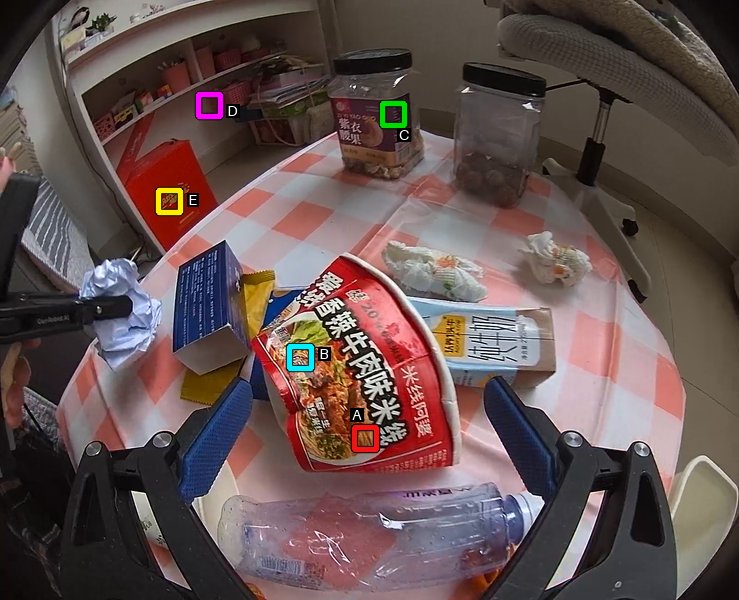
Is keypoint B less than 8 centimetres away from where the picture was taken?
No
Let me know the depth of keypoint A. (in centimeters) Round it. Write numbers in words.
Thirteen centimetres
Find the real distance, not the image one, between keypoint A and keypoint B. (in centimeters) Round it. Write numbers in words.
Five centimetres
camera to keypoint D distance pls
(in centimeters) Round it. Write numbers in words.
Ninety-two centimetres
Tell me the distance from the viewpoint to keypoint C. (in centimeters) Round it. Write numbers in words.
Twenty-seven centimetres
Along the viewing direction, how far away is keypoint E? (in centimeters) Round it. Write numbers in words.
Seventy-one centimetres
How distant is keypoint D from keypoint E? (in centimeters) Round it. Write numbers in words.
Sixty-three centimetres
